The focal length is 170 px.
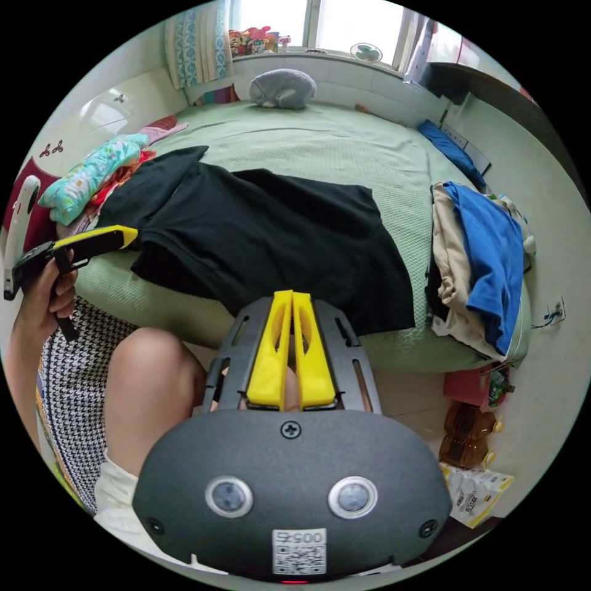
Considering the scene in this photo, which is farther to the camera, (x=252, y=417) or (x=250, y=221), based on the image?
(x=250, y=221)

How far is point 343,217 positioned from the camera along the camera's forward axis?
0.274m

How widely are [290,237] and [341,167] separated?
28.8cm

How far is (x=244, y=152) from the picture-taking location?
1.284 feet

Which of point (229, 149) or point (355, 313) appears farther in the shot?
point (229, 149)

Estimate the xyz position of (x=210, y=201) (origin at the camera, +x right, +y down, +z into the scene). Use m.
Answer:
(-0.193, -0.218, 0.321)

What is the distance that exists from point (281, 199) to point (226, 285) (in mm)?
195

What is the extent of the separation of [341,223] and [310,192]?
0.084 m

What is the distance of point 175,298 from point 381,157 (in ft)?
2.292

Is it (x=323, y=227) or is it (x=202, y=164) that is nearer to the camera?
(x=323, y=227)

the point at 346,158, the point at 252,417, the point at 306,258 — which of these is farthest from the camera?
the point at 346,158

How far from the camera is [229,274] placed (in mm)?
266

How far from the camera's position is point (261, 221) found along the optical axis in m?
0.307

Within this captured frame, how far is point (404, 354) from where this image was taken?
260 mm

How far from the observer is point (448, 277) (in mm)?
190

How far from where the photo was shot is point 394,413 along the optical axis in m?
0.614

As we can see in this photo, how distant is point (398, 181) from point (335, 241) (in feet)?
1.074

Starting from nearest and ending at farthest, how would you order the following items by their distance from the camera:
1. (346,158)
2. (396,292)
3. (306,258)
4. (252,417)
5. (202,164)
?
(252,417) < (396,292) < (306,258) < (202,164) < (346,158)

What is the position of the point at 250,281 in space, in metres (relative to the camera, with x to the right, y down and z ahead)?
(-0.073, -0.028, 0.264)

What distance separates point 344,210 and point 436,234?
7.52 inches

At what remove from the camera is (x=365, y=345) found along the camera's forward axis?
25.5 centimetres

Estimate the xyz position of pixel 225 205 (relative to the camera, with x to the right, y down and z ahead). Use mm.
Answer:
(-153, -200, 319)

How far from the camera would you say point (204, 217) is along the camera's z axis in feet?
1.007
